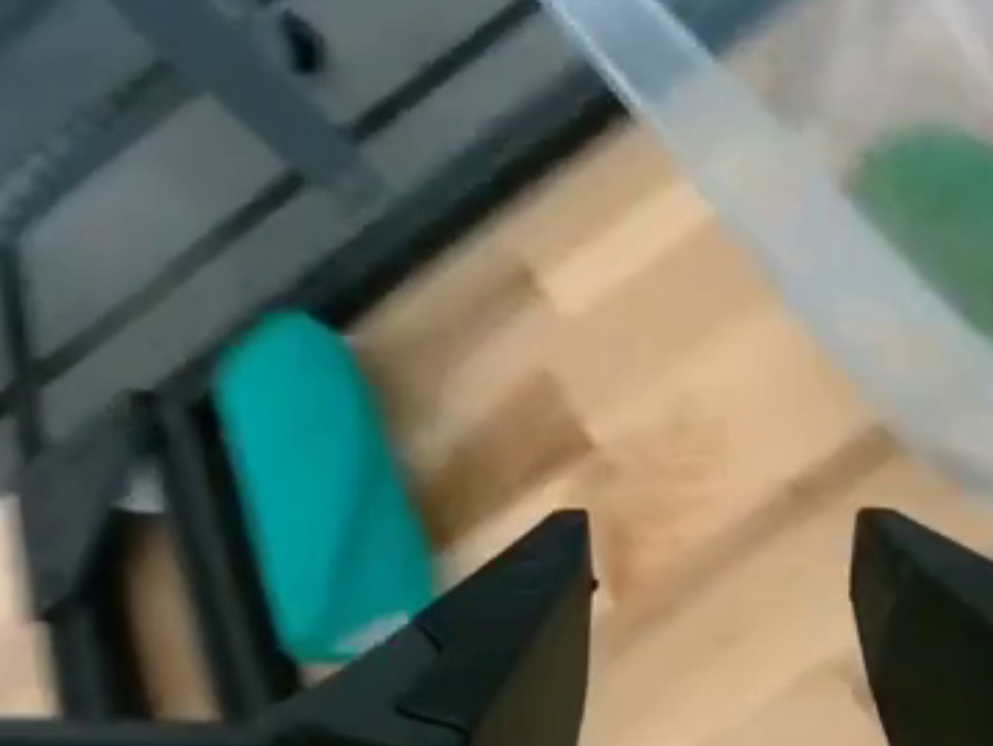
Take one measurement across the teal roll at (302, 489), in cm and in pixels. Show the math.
Physical size ~ 5.4 cm
Edges: (242, 505), (401, 464)
Apparent size = sqrt((401 - 242)**2 + (505 - 464)**2) = 164 px
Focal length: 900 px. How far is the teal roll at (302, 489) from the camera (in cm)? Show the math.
Depth = focal length * physical size / apparent size = 900 * 5.4 / 164 = 29.6 cm
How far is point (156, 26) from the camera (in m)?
0.918
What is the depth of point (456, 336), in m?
0.318
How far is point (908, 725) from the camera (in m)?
0.084
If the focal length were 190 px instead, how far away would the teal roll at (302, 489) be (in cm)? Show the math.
Depth = focal length * physical size / apparent size = 190 * 5.4 / 164 = 6.3 cm
